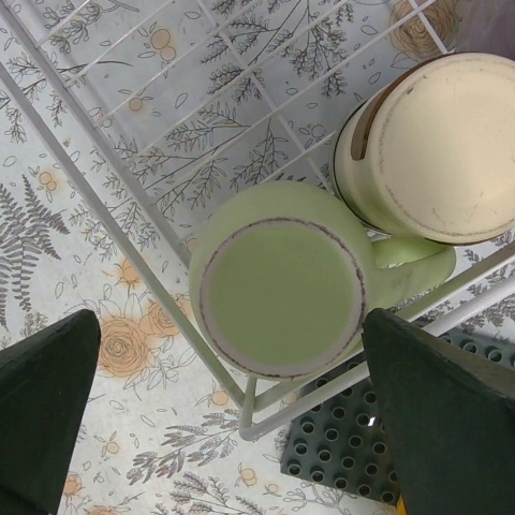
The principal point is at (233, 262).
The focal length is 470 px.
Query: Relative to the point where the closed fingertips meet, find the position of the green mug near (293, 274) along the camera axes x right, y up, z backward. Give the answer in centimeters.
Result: (2.0, 1.5, -0.2)
